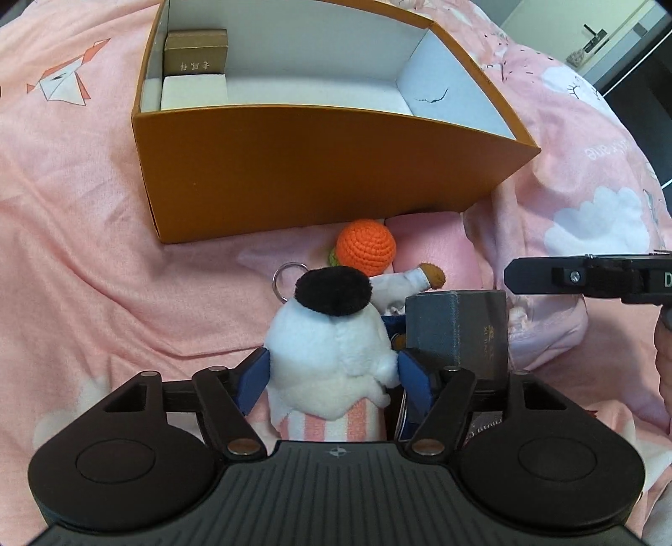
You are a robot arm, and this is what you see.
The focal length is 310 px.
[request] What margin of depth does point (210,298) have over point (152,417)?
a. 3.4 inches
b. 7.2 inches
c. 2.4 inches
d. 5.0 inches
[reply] d
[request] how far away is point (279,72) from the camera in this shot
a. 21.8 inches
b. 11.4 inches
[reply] b
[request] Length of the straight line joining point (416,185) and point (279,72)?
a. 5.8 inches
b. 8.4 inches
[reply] b
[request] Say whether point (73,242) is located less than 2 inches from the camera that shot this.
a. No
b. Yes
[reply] a
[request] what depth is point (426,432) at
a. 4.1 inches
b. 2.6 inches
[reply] b
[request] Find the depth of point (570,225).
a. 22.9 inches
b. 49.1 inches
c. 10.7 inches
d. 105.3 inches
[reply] c
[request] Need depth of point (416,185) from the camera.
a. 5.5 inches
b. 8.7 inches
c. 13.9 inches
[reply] b
